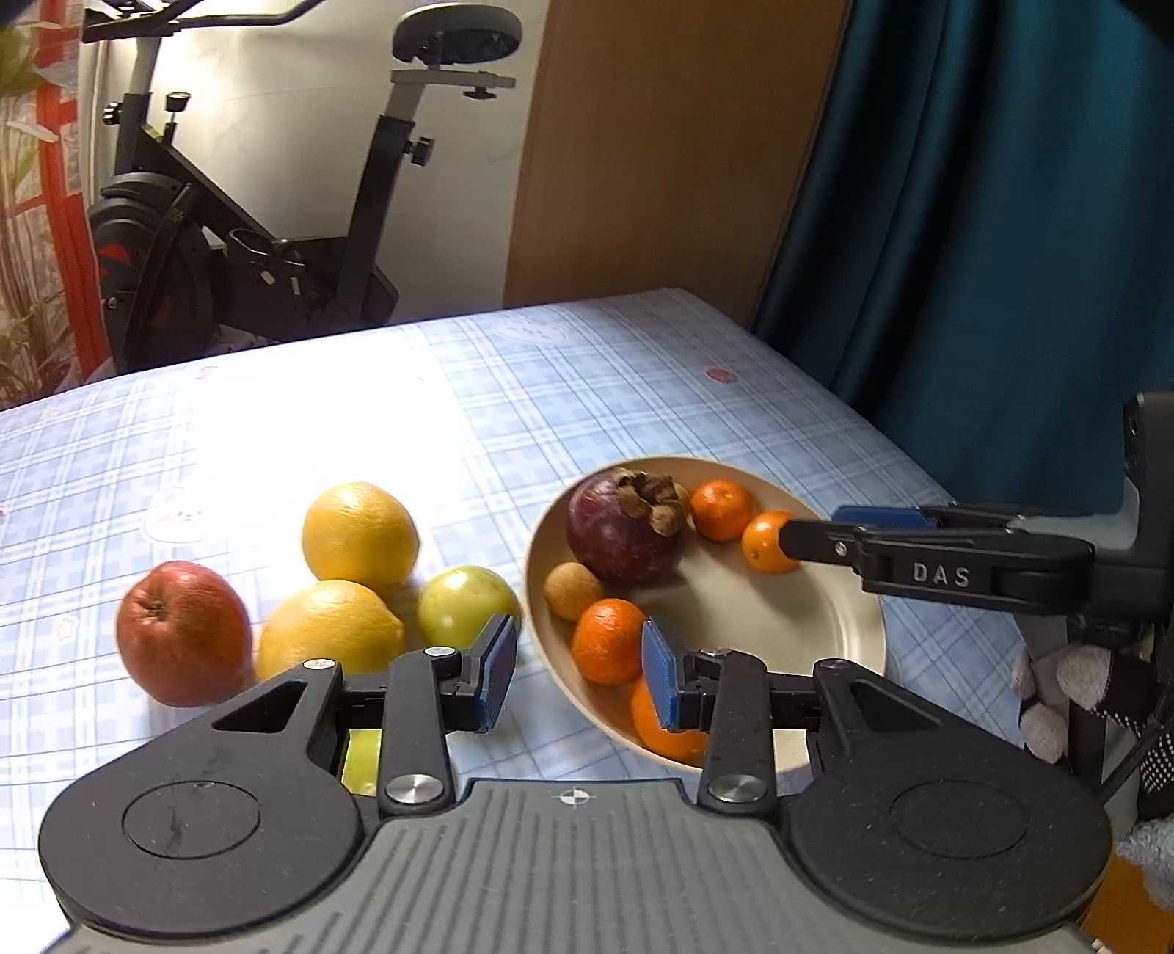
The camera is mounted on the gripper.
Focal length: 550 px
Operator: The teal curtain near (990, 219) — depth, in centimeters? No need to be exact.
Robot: 35 centimeters
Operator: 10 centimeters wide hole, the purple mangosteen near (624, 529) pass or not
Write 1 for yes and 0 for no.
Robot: 1
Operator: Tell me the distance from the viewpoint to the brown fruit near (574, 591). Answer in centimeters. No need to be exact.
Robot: 25 centimeters
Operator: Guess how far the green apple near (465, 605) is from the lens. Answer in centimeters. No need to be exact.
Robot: 22 centimeters
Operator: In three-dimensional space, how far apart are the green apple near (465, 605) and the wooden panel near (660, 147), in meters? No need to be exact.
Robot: 0.54 meters
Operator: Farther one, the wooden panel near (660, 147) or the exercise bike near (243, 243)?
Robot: the exercise bike
